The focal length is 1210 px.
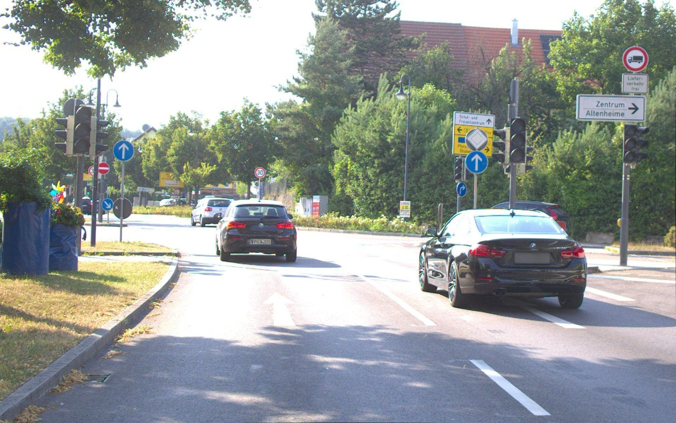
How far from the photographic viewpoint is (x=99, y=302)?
15435 mm

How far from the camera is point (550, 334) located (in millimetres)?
13826

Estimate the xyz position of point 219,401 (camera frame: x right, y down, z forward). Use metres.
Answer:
(-0.86, 1.43, 8.96)

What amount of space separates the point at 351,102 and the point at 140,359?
59.7 meters

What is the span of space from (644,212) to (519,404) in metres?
39.7

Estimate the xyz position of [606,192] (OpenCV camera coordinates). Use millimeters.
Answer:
(10805, -580, 48170)

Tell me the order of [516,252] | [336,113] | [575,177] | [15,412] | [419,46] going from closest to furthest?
[15,412] → [516,252] → [575,177] → [336,113] → [419,46]

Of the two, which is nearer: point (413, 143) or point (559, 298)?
point (559, 298)

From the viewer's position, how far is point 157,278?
2012 cm

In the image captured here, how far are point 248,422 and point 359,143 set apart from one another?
5274cm

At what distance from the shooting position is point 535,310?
1685cm

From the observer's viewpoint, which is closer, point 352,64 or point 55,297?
point 55,297

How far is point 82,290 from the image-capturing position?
17115 millimetres

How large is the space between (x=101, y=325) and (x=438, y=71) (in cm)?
5827

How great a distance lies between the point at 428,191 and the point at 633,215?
35.7ft

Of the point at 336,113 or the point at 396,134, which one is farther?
the point at 336,113

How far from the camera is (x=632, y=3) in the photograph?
6695 centimetres

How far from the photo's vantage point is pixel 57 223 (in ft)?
65.1

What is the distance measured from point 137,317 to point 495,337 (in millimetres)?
4121

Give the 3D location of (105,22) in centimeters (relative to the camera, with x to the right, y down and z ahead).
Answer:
(-352, -281, 1846)

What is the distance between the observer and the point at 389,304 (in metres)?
17.2

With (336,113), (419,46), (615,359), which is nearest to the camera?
(615,359)

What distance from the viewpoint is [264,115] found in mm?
68572
